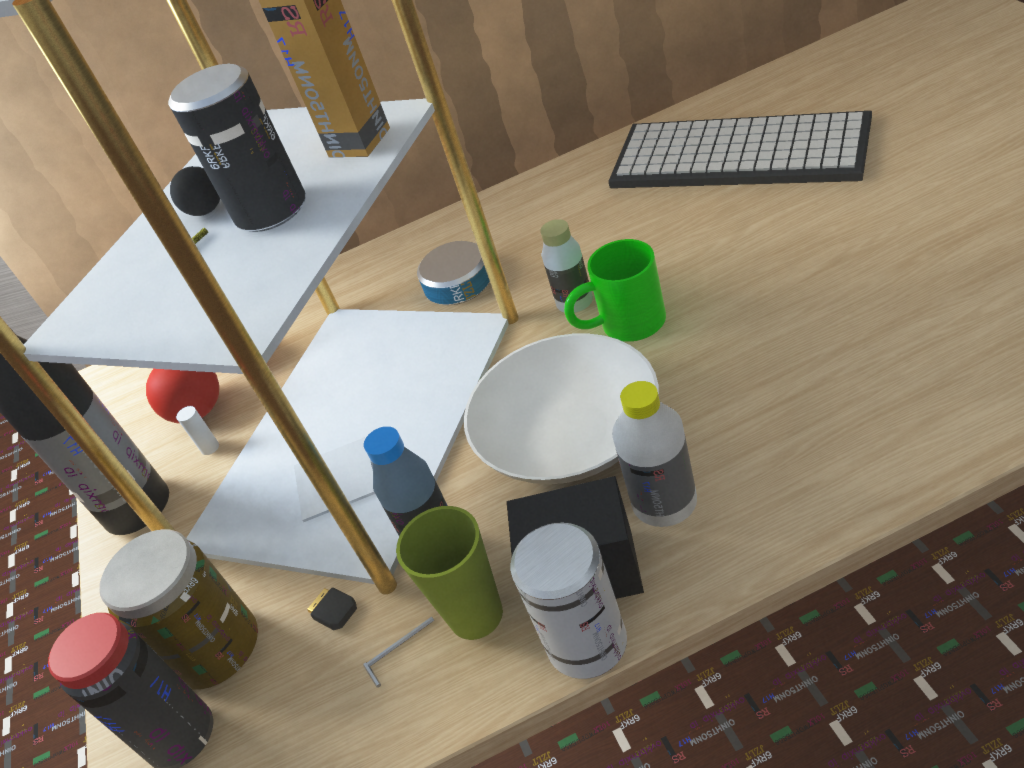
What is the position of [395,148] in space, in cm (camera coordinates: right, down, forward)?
(-10.3, -20.8, 86.0)

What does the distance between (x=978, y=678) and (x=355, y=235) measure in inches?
45.34

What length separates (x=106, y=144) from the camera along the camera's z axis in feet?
1.820

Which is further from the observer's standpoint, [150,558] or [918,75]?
[918,75]

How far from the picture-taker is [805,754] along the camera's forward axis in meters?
1.476

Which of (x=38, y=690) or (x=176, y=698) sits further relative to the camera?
(x=38, y=690)

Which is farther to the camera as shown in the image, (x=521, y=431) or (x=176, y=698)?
(x=521, y=431)

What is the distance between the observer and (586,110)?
1.402 metres

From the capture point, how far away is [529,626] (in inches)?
31.83

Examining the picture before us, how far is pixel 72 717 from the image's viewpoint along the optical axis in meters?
1.876

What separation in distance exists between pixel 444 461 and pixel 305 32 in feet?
1.361

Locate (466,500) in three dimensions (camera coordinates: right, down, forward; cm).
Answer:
(-4.3, 11.1, 92.4)

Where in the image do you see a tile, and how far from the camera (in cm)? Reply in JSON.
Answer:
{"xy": [347, 474], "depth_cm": 97.2}

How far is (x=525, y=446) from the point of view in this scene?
3.108 ft

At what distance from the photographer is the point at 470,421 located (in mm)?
941

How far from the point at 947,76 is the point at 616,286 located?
1.894 feet

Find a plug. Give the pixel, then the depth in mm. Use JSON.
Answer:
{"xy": [332, 608], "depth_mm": 860}

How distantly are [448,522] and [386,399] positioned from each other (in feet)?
0.933

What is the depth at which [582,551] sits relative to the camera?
69.8 cm
